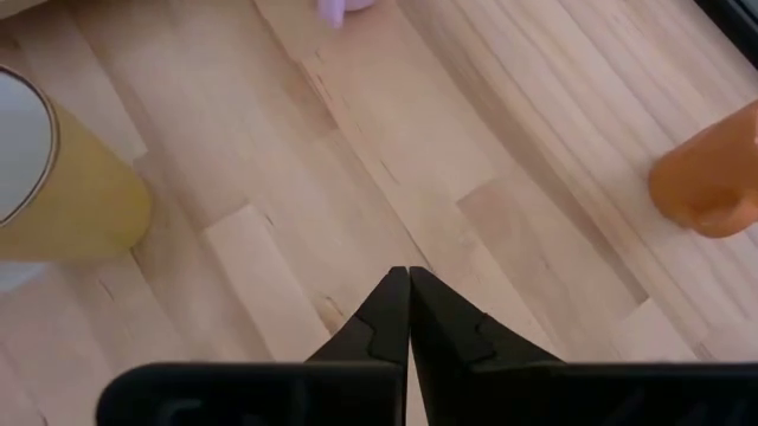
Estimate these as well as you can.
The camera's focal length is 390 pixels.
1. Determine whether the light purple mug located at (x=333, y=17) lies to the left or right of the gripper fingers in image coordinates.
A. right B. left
B.
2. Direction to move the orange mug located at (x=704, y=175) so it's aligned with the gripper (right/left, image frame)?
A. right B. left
B.
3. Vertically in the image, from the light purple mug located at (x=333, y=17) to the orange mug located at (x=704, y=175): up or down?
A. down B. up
A.
